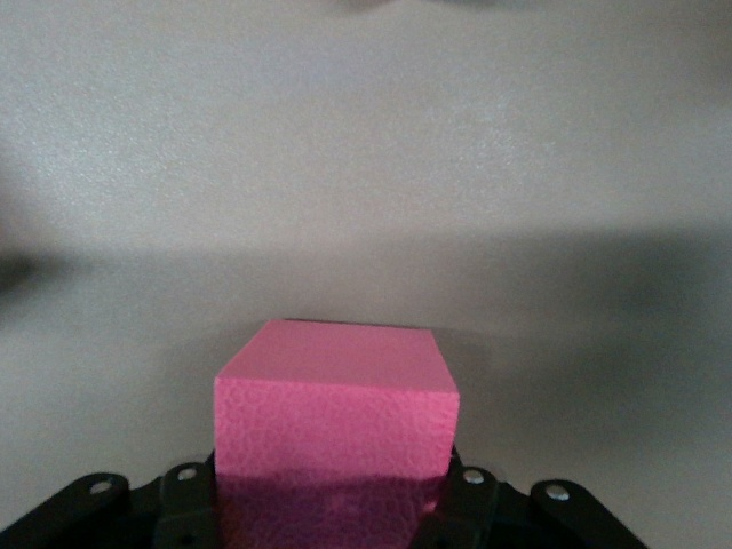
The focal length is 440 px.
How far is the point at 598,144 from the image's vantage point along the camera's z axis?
0.529 feet

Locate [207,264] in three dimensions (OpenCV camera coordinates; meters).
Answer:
(-0.060, -0.005, 0.164)

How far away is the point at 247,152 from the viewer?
158mm

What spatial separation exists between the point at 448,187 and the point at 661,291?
0.307 feet

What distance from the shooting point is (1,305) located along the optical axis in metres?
0.16

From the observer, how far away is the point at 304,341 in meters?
0.14

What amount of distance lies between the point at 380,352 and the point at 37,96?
0.15 metres

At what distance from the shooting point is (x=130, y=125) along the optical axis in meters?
0.16

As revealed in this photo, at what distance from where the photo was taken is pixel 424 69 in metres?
0.16

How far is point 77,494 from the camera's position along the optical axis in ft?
0.34

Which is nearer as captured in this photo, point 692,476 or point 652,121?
point 652,121

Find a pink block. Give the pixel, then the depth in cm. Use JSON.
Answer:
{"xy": [335, 419], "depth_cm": 10.6}

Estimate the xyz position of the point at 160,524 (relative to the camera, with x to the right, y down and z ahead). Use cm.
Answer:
(-4.2, 4.9, 8.7)

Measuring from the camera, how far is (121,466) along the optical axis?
175mm

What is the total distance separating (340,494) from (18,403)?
14.2 cm

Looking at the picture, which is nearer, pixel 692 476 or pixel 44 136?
pixel 44 136

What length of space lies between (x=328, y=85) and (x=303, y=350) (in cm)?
9.3
